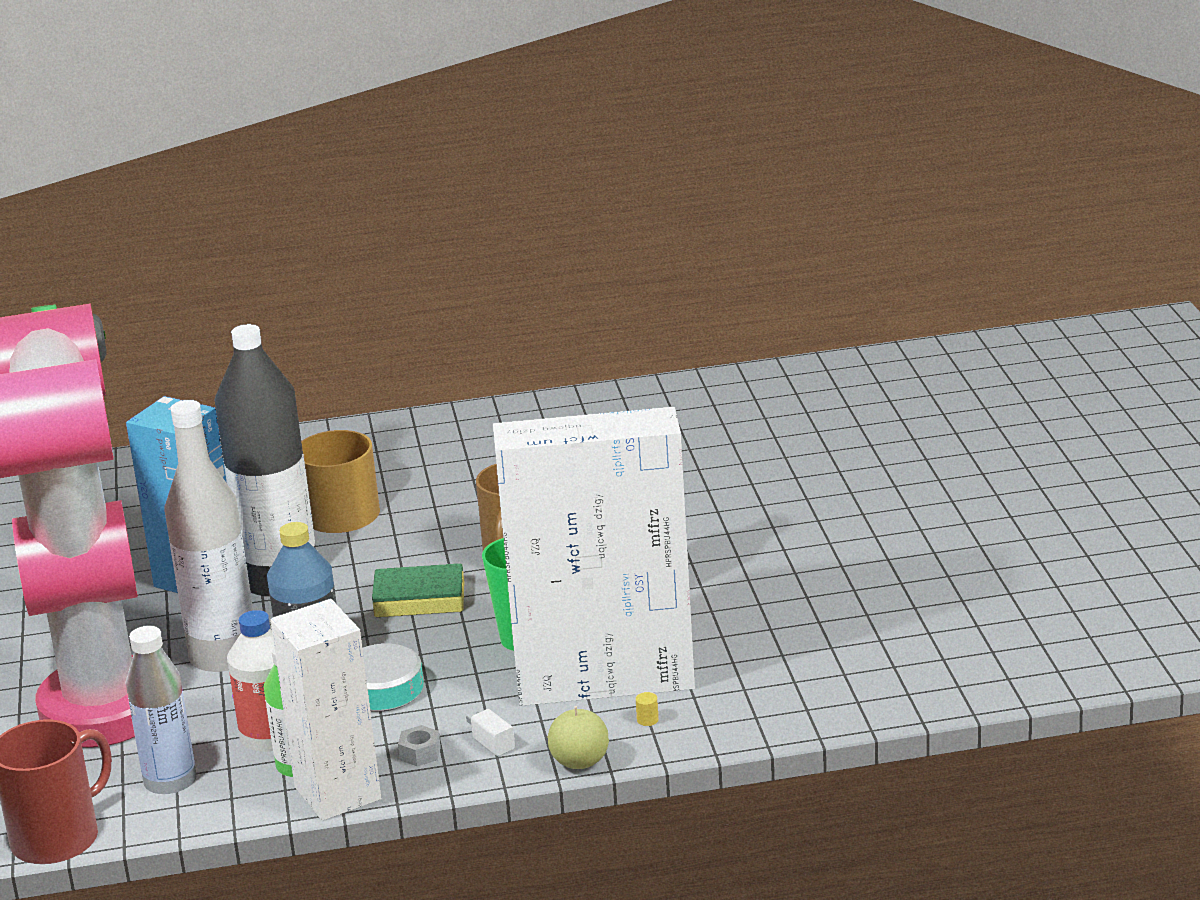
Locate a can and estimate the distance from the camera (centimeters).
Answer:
[392,676], 268.2 centimeters

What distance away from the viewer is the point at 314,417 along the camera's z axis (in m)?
4.775

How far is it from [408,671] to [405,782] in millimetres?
153

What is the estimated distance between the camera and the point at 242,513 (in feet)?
9.408

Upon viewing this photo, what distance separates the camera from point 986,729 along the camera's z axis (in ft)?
8.539

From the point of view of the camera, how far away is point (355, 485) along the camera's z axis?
3.008 m

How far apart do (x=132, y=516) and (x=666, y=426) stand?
83.1 cm

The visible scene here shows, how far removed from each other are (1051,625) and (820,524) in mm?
333

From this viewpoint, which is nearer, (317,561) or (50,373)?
(50,373)

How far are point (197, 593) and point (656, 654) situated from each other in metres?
0.492

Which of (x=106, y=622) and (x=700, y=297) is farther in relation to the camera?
(x=700, y=297)

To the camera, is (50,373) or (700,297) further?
(700,297)

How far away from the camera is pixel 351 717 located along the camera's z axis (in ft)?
8.180

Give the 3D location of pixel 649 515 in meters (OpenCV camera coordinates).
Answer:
(0.050, 0.066, 2.587)

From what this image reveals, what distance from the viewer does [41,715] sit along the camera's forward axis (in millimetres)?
2675

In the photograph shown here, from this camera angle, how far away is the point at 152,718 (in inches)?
99.98

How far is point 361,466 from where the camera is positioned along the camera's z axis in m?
3.005

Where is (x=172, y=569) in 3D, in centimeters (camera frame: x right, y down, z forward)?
(-48.2, 13.5, 291.4)
